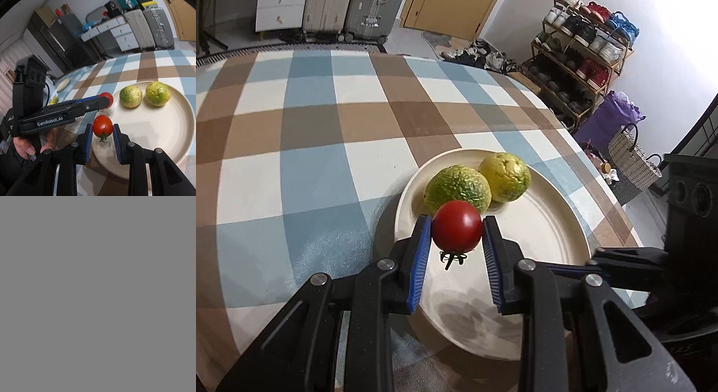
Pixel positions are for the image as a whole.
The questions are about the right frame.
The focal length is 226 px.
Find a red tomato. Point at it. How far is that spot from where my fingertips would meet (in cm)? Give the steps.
Where the fingertips would meet: pixel (456, 221), depth ≈ 13.1 cm
Red tomato: pixel (457, 226), depth ≈ 11.5 cm
Ahead = object depth - fingertip depth = 11.5 - 13.1 = -1.6 cm
Right of the fingertips ≈ 0.1 cm
Down from the fingertips ≈ -0.1 cm
Total distance = √(ahead² + right² + down²) = √((-1.6)² + 0.1² + (-0.1)²) = 1.6 cm
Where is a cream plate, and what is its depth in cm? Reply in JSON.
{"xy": [539, 237], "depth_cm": 21.5}
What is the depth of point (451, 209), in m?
0.122
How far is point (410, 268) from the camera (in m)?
0.079
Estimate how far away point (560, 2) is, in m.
1.249
